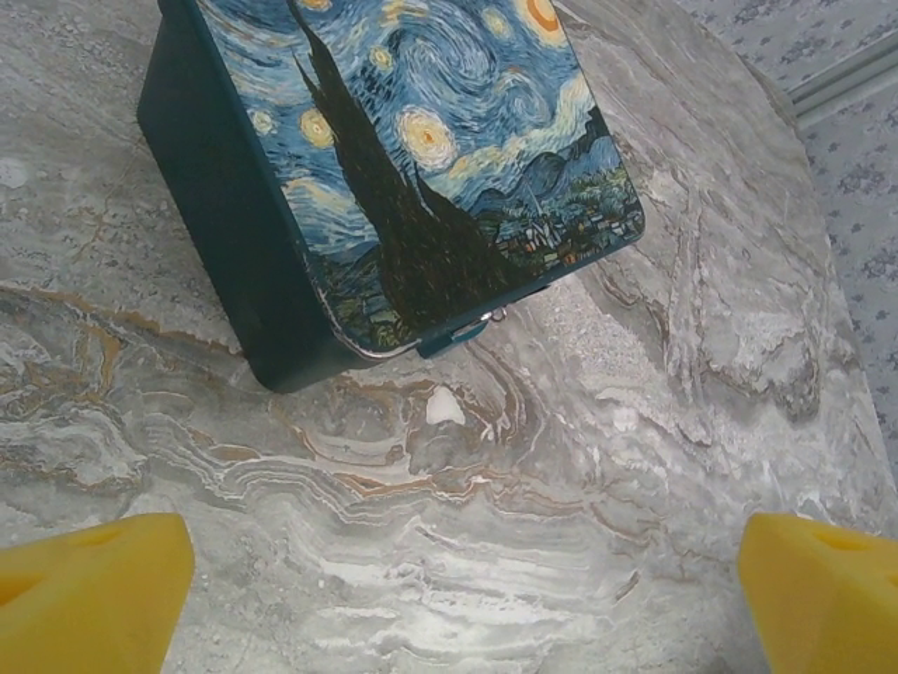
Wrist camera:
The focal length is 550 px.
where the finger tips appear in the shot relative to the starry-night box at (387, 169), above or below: Below.
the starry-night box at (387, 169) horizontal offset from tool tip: Left 23 mm.
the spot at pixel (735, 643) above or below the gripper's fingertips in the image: Below.
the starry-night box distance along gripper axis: 106 mm.
